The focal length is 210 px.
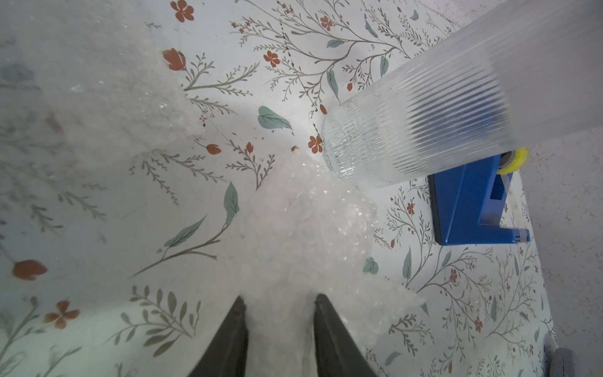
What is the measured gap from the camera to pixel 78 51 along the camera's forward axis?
0.120 m

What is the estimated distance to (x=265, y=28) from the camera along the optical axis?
0.577 ft

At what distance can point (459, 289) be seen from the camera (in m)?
0.246

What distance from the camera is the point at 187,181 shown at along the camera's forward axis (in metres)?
0.136

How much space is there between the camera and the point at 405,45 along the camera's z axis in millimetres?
261

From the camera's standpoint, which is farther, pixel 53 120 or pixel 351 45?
pixel 351 45

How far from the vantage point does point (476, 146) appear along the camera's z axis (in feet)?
0.402

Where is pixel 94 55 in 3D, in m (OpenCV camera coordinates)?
(-0.113, -0.073, 0.123)

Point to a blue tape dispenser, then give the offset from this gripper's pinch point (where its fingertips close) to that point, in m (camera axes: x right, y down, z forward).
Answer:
(473,202), offset (0.194, -0.035, 0.124)

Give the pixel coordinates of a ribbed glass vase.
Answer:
(424, 121)

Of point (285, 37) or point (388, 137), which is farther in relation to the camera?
point (285, 37)

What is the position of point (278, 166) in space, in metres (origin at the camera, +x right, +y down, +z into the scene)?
(-0.008, -0.014, 0.163)

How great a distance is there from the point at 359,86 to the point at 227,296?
21.5cm

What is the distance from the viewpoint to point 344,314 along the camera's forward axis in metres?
0.159

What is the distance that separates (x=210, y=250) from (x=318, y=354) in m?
0.086

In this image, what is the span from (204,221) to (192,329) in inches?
2.35

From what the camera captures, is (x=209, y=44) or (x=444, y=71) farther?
(x=209, y=44)

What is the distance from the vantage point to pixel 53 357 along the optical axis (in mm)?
100

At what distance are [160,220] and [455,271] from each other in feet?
1.010
